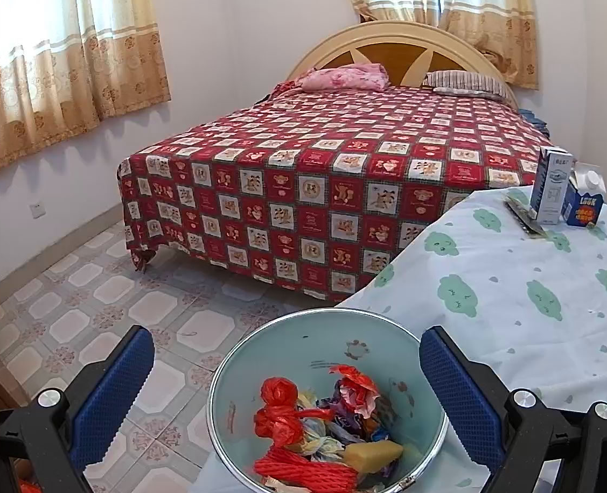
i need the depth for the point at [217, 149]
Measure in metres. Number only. 1.04
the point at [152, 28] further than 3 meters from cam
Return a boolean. False
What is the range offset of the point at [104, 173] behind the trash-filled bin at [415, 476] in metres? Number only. 1.69
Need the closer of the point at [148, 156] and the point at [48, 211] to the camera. point at [148, 156]
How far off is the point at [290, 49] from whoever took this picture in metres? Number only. 2.60
